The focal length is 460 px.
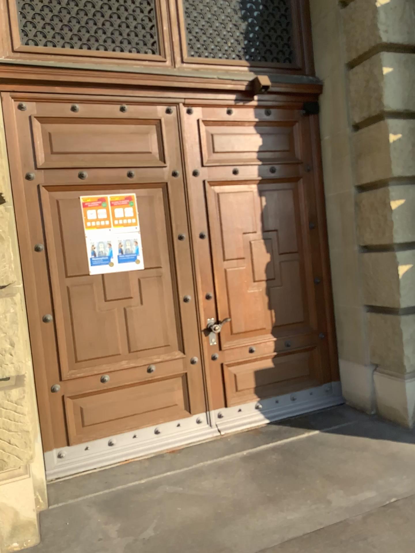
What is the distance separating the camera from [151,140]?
12.0 ft

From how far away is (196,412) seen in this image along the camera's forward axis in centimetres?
385

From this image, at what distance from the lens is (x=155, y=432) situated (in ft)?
12.1

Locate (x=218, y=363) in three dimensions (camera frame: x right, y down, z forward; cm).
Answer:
(10, 79, 389)

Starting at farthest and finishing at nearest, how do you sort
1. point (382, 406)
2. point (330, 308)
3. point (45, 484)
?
point (330, 308), point (382, 406), point (45, 484)

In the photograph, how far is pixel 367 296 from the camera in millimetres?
3848

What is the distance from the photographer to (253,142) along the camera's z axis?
13.0 feet

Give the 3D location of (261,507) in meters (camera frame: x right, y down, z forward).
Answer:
(0.33, 1.42, 2.73)

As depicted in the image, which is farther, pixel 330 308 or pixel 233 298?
pixel 330 308

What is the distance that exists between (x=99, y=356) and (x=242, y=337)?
4.01ft

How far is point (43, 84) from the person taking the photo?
3297 millimetres

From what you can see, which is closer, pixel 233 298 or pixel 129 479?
pixel 129 479

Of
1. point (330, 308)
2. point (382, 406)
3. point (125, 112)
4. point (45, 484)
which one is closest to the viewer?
point (45, 484)

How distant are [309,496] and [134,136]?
284 centimetres

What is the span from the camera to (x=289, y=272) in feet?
13.6

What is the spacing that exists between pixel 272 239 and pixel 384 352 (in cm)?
133

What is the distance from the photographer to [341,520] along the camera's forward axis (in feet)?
8.29

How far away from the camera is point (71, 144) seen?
342 cm

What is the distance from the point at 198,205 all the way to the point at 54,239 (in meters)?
1.19

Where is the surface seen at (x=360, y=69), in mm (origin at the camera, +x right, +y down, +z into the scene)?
(1236, -1612, 3656)

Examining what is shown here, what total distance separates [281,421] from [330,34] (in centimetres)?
337

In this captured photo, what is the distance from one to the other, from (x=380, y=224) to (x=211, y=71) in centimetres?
185

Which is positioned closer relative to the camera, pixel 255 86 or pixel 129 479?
pixel 129 479
